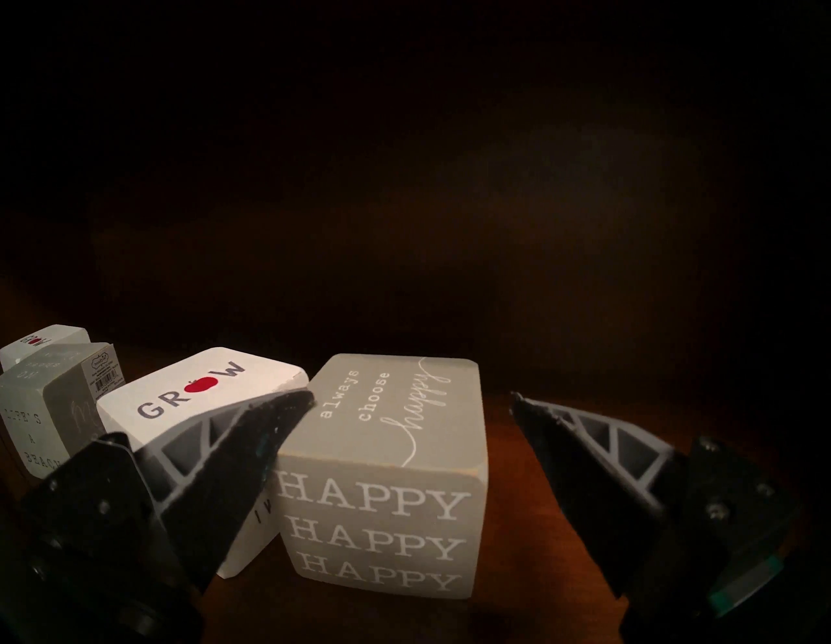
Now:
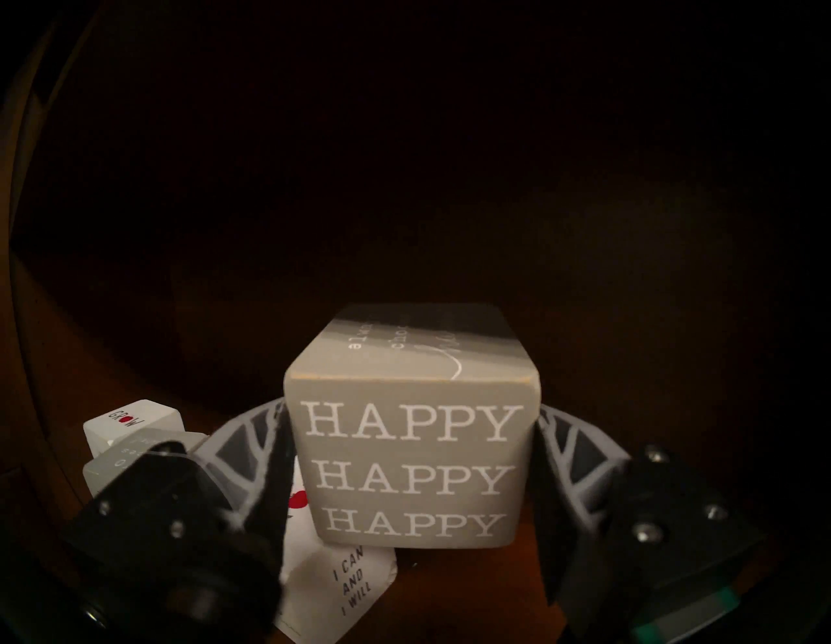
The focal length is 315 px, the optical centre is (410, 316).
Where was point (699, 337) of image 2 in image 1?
[640, 232]
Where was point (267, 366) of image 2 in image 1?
[188, 292]
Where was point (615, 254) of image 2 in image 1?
[556, 143]
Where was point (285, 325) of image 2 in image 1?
[204, 242]
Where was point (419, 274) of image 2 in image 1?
[350, 169]
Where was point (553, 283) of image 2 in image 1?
[493, 174]
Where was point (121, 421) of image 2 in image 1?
[30, 343]
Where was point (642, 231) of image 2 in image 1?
[583, 120]
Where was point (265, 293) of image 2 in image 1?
[182, 207]
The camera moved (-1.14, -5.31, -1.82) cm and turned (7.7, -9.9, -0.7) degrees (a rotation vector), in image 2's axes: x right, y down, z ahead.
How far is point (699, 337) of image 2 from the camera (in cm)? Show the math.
Same point in image 1: (640, 232)
Lens distortion: too large to triangulate
Estimated depth ≈ 22.4 cm
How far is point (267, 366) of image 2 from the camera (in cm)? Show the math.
Same point in image 1: (188, 292)
Lens distortion: too large to triangulate
Estimated depth ≈ 45.2 cm
